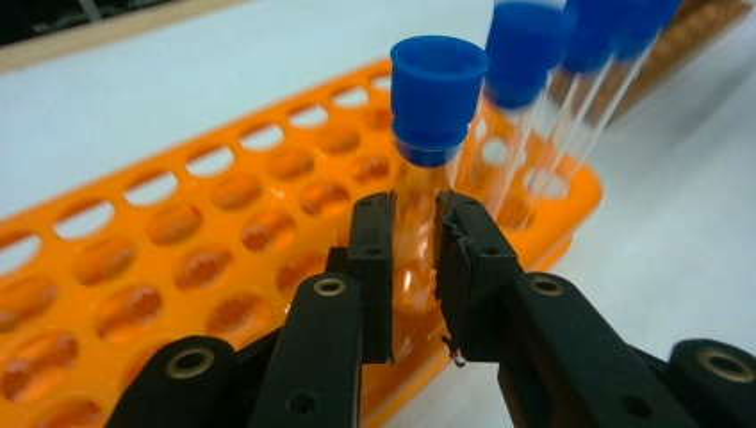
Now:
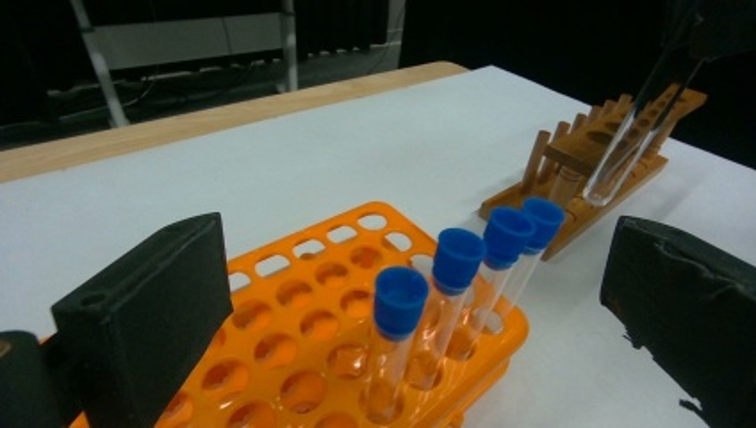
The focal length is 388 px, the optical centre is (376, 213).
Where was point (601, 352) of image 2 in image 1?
[682, 226]
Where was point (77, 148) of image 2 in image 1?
[38, 51]
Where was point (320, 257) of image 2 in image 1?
[323, 124]
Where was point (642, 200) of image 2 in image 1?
[723, 54]
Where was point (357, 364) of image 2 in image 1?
hidden
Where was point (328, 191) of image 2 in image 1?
[332, 70]
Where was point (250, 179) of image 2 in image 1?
[238, 64]
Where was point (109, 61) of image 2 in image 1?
out of view
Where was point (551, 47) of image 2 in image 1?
out of view
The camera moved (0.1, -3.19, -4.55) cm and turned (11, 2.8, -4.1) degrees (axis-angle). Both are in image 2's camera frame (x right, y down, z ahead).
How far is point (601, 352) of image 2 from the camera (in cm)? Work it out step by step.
In image 1: (682, 226)
Lens distortion: small
With the camera's turn undone = (682, 226) rotated by (-11, -2.8, 4.1) degrees = (657, 321)
Shift in x = 657 - 601 = 56 px
Pixels from centre = 657 - 376 = 281 px
Depth = (focal length * move right - pixels from centre * move ahead) / shift = (388 * 0.1 - 281 * (-4.55)) / 56 = (38.8 - (-1278.55)) / 56 = 1317.35 / 56 = 23.5 cm
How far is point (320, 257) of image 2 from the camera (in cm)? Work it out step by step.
In image 1: (323, 124)
Lens distortion: small
With the camera's turn undone = (323, 124) rotated by (-11, -2.8, 4.1) degrees = (309, 195)
Shift in y = 195 - 257 = -62 px
Pixels from centre = 195 - 213 = -18 px
Depth = (focal length * move down - pixels from centre * move ahead) / shift = (388 * (-3.19) - (-18) * (-4.55)) / (-62) = (-1237.72 - 81.9) / (-62) = -1319.62 / (-62) = 21.3 cm
